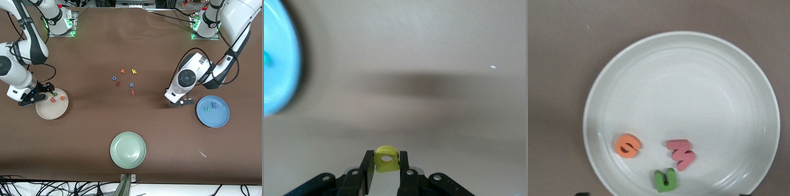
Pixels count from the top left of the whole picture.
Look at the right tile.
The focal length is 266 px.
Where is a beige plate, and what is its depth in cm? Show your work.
Location: (690, 84)
Edges: (582, 126), (780, 126)
Size in the image = 780 - 582 = 198 px
Actual size ≈ 19.9 cm
Distance = focal length * actual size / size in the image = 266 * 19.9 / 198 = 26.7 cm
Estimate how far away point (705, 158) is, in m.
0.292
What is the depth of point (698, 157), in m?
0.292
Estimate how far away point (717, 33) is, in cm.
27.8
